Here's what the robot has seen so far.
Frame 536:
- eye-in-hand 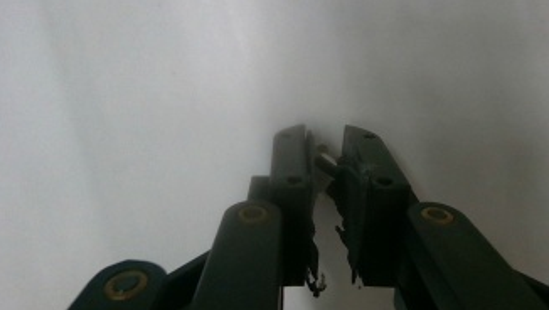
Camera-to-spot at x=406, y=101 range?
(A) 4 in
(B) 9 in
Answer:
(A) 4 in
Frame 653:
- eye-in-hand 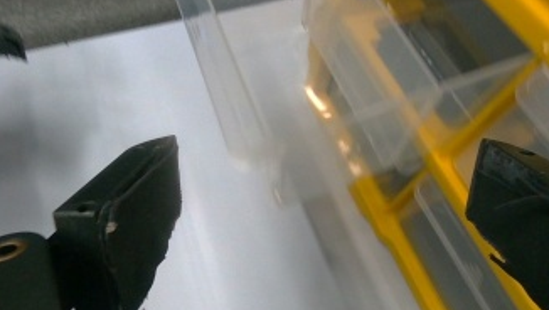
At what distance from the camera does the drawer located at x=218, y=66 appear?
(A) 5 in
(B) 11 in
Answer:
(A) 5 in
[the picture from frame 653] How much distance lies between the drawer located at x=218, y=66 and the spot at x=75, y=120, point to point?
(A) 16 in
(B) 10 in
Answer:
(B) 10 in
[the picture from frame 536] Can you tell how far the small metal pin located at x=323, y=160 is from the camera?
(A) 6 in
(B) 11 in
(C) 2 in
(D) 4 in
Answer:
(D) 4 in
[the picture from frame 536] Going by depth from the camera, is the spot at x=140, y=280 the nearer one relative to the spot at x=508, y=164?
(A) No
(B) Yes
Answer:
(B) Yes
